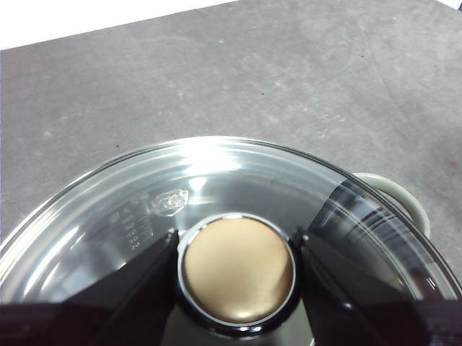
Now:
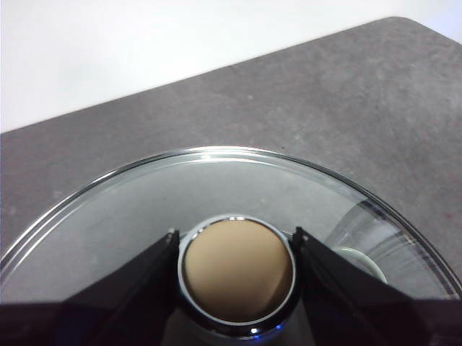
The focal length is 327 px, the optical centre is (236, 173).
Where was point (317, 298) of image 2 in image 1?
on the gripper
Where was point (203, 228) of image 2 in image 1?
moved
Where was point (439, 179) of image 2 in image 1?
[436, 126]
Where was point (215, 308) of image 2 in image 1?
moved
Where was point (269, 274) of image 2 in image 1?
moved
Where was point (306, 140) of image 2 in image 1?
[289, 86]
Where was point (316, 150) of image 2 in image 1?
[301, 96]
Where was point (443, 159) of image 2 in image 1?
[438, 107]
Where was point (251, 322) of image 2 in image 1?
moved
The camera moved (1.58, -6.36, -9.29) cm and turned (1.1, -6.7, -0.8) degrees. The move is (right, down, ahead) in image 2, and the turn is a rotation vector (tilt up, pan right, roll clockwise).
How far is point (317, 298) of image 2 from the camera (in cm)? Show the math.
In image 1: it moves with the camera, so can't triangulate
Depth by eye ≈ 9.9 cm
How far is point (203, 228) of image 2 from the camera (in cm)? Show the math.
In image 1: it moved, so can't triangulate
Depth by eye ≈ 11.6 cm
